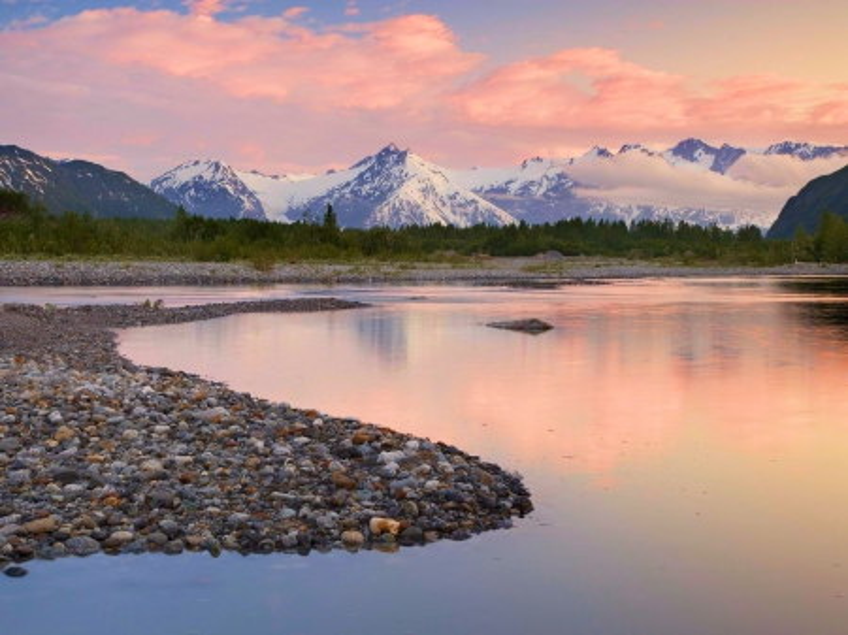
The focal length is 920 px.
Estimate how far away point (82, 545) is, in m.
8.406
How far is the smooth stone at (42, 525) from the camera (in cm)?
860.9
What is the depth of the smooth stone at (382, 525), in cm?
905.5
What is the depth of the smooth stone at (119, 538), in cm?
849.2
